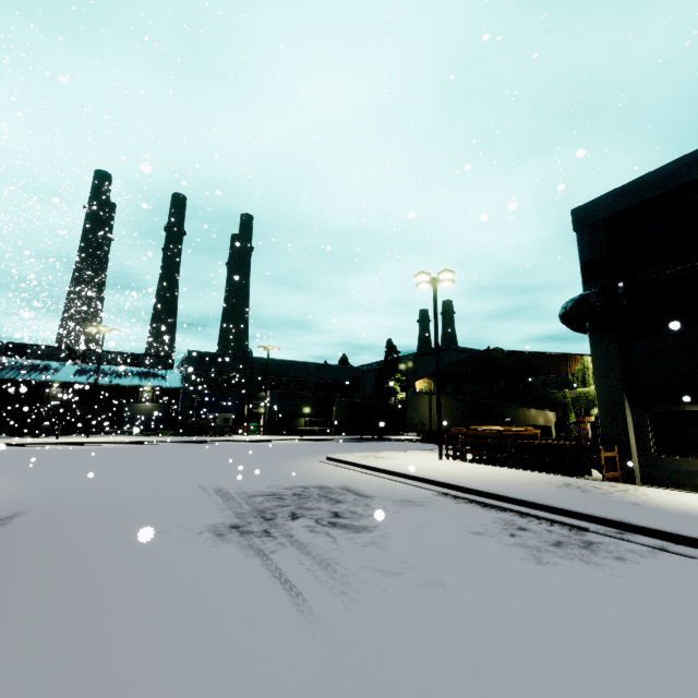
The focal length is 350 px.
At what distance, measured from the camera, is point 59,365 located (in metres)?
41.4

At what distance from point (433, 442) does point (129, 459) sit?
30.9 meters

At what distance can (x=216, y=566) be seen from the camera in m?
5.30

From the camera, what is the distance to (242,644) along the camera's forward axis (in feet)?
11.4

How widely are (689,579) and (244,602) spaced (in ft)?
20.7

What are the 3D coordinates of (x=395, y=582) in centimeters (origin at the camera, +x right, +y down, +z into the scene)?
(64, 325, 485)

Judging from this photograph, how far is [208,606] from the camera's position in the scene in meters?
4.15

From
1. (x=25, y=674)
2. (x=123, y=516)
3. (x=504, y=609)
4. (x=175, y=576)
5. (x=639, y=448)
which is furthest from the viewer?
(x=639, y=448)

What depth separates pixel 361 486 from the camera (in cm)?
1177

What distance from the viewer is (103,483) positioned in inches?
460

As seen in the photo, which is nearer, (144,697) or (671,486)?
(144,697)

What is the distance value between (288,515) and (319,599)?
401 cm

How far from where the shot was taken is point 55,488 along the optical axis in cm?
1086

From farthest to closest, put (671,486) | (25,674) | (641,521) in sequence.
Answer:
(671,486)
(641,521)
(25,674)

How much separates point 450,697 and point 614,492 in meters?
10.1

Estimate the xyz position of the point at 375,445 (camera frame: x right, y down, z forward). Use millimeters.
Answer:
(2369, 8556, 30938)

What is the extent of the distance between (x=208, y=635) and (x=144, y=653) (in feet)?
1.91

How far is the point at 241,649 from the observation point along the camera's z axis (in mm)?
3391

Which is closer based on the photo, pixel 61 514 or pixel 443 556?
pixel 443 556

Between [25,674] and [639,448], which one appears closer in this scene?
[25,674]

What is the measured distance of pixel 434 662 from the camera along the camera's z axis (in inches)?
128

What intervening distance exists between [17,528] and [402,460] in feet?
45.9

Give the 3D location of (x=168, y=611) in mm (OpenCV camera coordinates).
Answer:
(-2097, 3047, 4055)
